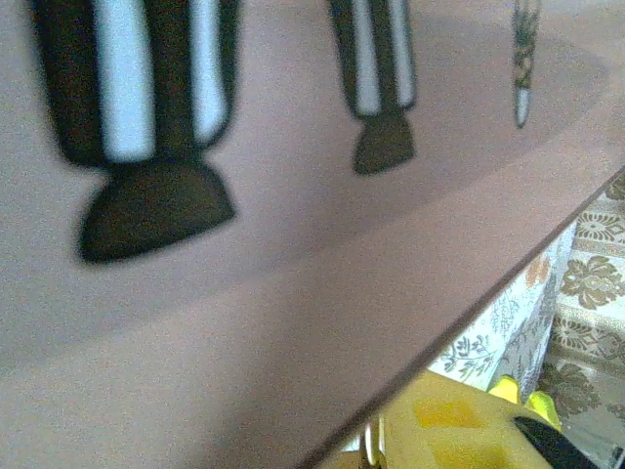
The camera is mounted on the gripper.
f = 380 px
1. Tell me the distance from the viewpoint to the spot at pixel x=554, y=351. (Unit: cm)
49.5 cm
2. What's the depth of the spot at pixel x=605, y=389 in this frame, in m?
0.452 m
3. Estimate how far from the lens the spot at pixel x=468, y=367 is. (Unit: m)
0.280 m
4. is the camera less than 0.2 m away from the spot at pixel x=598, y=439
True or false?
False
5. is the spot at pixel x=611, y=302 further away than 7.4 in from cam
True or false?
True
